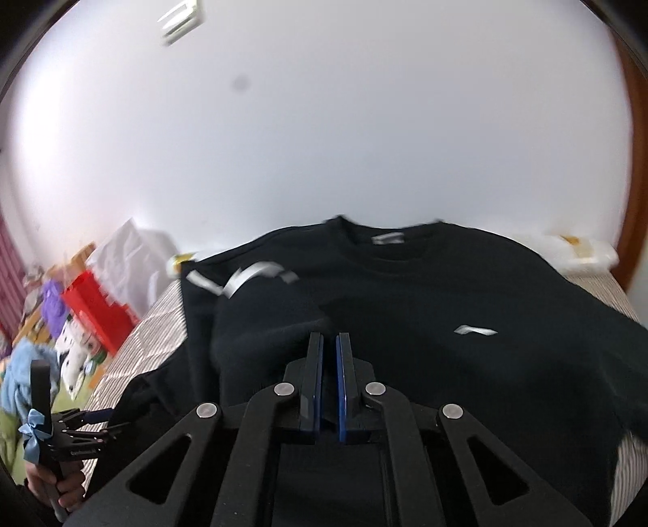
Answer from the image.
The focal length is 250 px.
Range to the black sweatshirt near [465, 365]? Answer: 0.201 m
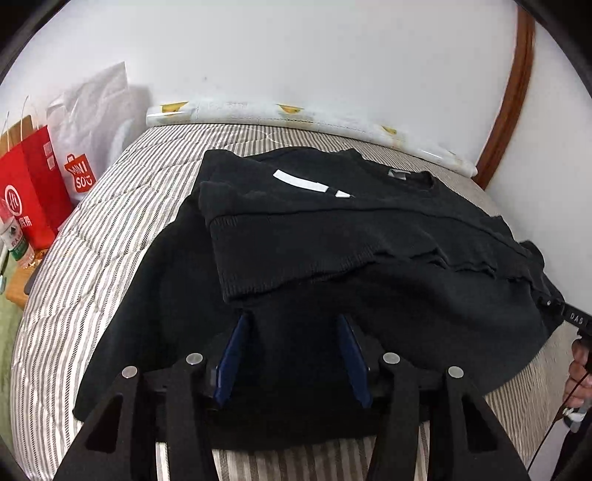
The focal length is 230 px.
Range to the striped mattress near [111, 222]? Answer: 0.176 m
